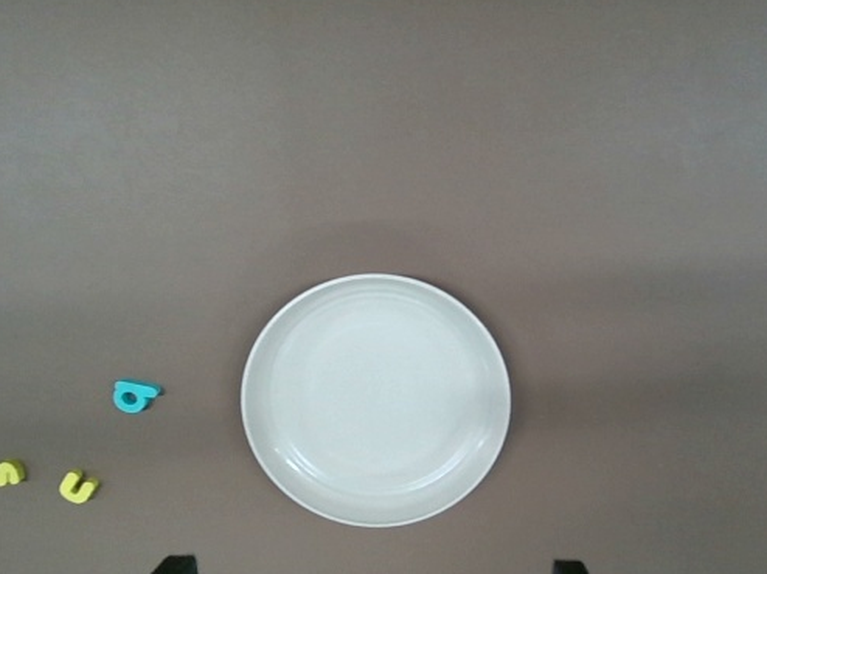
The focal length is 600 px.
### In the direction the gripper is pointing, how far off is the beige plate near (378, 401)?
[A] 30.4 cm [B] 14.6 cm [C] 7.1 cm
A

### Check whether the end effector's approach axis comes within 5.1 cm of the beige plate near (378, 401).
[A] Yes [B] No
A

